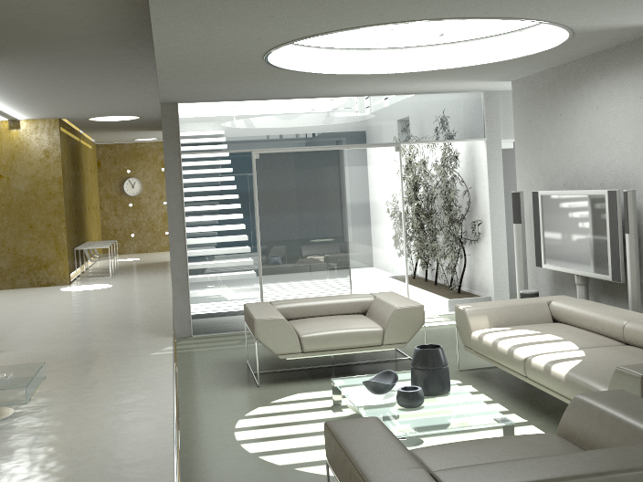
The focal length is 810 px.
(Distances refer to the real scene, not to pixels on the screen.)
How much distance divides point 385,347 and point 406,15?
2.96 metres

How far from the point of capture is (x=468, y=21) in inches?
270

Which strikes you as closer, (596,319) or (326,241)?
(596,319)

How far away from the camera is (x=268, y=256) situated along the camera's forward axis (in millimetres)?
9471

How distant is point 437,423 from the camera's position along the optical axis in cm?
483

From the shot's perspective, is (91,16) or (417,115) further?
(417,115)

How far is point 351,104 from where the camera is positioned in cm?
960

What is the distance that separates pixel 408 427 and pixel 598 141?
3821 millimetres

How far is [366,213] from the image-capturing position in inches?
380

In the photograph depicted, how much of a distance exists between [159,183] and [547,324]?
18818mm

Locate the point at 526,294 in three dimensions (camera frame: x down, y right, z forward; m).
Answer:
(0.53, 2.06, 8.19)

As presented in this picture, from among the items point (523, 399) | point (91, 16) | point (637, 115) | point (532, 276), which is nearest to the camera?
point (523, 399)

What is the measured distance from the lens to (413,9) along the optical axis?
16.4 ft

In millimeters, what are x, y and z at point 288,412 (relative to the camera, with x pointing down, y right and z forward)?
(1251, -244, 5983)

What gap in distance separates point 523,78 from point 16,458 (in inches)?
248

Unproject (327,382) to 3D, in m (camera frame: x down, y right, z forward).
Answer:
(1.18, 0.05, 6.80)

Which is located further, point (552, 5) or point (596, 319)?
point (596, 319)

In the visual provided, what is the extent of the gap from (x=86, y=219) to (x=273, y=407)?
48.6 feet

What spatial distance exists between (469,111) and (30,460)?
6634mm

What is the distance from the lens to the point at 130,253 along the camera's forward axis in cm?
2396

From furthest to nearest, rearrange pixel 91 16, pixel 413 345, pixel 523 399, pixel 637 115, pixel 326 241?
pixel 326 241
pixel 413 345
pixel 91 16
pixel 637 115
pixel 523 399

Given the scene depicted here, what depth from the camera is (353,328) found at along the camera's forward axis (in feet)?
22.8

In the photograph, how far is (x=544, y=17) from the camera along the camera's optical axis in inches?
217
